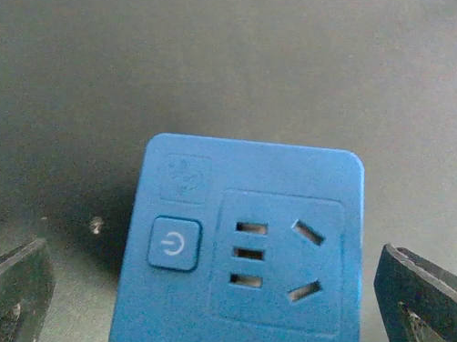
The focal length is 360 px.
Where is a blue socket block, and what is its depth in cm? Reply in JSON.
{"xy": [243, 259], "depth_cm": 8.6}
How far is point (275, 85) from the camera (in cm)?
20.2
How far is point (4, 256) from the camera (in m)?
0.080
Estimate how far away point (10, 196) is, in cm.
10.9
